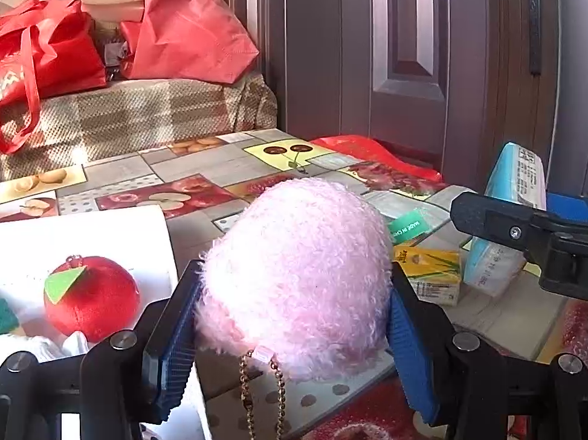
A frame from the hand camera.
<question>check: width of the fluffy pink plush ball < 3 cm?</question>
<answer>no</answer>
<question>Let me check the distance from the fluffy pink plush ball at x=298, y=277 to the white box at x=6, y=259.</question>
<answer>approx. 34.3 cm</answer>
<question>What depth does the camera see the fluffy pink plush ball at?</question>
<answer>approx. 9.5 cm</answer>
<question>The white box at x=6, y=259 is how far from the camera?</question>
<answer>approx. 28.2 cm</answer>
